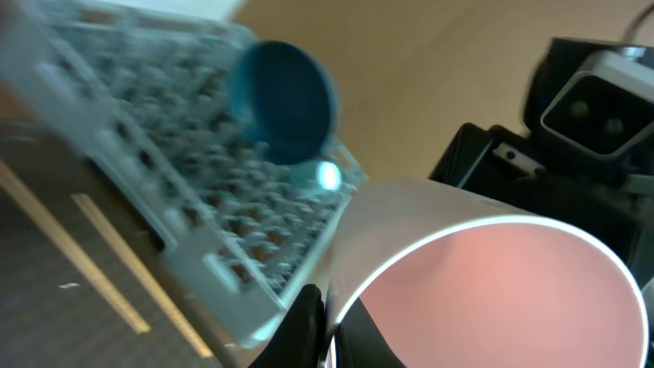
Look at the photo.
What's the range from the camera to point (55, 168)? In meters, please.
0.372 m.
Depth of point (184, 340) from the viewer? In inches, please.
14.8 in.
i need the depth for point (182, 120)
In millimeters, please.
536 mm.
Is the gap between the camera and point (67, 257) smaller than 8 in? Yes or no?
No.
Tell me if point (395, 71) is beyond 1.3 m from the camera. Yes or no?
No.
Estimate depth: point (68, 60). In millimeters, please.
360 mm.
